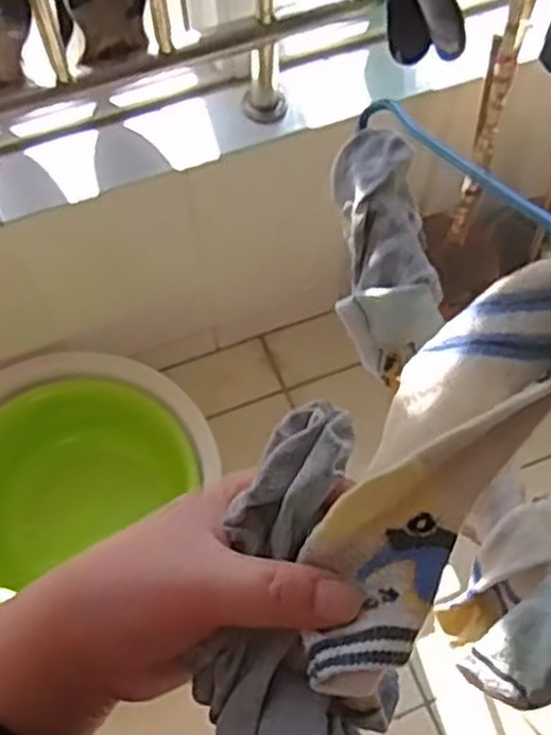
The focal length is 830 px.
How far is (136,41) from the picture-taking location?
1.058 meters

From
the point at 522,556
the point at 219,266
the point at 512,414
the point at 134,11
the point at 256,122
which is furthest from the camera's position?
the point at 219,266

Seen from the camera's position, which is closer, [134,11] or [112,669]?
[112,669]

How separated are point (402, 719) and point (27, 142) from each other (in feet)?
3.331

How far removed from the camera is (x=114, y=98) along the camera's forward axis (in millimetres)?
1209

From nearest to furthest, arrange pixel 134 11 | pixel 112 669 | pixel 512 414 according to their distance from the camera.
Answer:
1. pixel 512 414
2. pixel 112 669
3. pixel 134 11

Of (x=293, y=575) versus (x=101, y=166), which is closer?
(x=293, y=575)

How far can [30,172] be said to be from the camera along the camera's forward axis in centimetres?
119.3

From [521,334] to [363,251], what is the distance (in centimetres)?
18.4

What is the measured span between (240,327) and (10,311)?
40.6 centimetres

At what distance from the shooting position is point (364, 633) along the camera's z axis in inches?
10.06

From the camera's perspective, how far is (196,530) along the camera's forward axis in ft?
0.931

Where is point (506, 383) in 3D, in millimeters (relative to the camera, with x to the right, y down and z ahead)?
(72, 5, 258)

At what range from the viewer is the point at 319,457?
0.278m

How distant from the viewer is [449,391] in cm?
26.4

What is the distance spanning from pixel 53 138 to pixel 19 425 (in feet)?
1.393

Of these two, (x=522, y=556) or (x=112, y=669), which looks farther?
(x=522, y=556)

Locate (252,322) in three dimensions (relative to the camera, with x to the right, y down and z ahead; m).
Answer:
(-0.040, -0.078, 1.541)

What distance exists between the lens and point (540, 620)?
0.352 meters

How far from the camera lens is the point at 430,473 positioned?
26.0cm

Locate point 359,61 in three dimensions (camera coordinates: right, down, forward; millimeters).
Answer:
(123, -434, 1260)

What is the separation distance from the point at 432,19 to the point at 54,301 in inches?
27.20

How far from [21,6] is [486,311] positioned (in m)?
0.871
